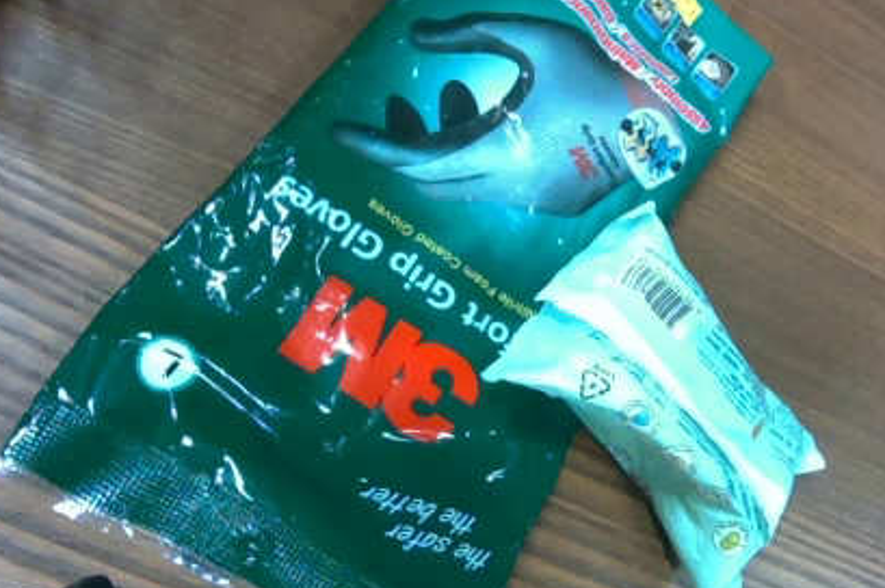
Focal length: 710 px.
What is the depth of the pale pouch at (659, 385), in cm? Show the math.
Real span ≈ 11.0 cm
Endpoints: (554, 275), (783, 514)
Apparent span = √((783 - 554)² + (514 - 275)²) = 331 px
Distance from the camera = focal length · real span / apparent span = 710 · 11.0 / 331 = 23.6 cm
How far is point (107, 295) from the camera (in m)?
0.203
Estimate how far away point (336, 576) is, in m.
0.203
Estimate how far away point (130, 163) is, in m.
0.214
